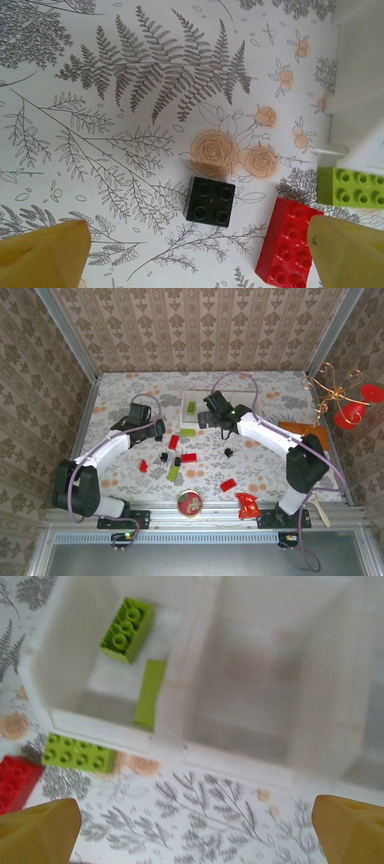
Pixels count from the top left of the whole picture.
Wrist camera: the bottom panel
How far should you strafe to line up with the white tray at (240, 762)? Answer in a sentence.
In the left-right direction, the white tray at (240, 762) is displaced from the claw by 3.7 centimetres to the right.
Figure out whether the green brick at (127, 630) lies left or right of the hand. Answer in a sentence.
To reach the green brick at (127, 630), the hand has to go left.
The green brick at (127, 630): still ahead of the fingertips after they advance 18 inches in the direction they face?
no
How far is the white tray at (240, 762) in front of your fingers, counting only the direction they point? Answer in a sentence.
In the gripper's forward direction, the gap from the tips to the white tray at (240, 762) measures 8.7 centimetres.
